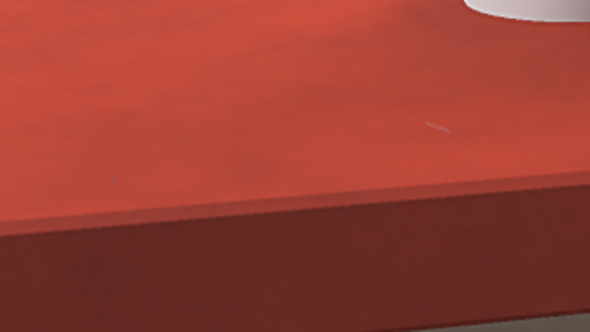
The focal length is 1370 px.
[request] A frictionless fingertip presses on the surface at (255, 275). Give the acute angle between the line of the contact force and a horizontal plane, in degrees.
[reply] Approximately 0 degrees
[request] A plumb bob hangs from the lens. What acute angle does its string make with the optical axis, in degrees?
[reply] Approximately 72 degrees
